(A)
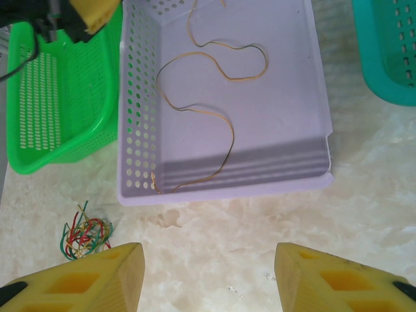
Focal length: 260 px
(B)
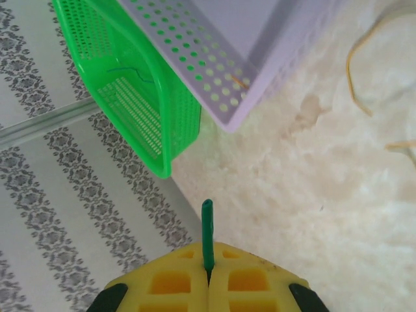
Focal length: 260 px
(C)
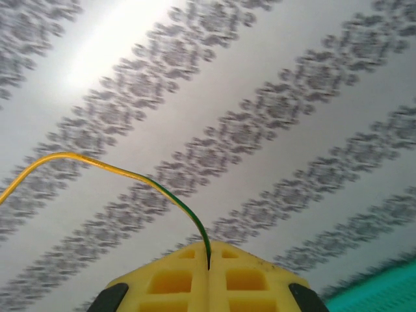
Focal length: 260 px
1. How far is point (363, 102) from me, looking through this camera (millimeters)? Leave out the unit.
326
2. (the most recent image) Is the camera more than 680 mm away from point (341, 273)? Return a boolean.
false
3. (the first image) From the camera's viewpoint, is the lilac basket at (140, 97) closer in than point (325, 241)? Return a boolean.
false
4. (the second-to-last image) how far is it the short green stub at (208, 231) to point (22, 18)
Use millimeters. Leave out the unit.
612
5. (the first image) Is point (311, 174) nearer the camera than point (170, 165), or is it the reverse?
point (311, 174)
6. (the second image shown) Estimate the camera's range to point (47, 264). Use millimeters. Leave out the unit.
625
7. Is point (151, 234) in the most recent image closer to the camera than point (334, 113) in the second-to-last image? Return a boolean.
false
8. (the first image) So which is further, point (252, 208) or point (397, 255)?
point (252, 208)
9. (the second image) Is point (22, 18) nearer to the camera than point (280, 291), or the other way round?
point (280, 291)
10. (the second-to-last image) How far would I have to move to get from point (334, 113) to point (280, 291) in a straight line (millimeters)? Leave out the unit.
222
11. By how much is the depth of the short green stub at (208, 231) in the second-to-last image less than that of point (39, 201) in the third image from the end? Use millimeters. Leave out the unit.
472
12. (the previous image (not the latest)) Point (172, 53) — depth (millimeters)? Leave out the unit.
278
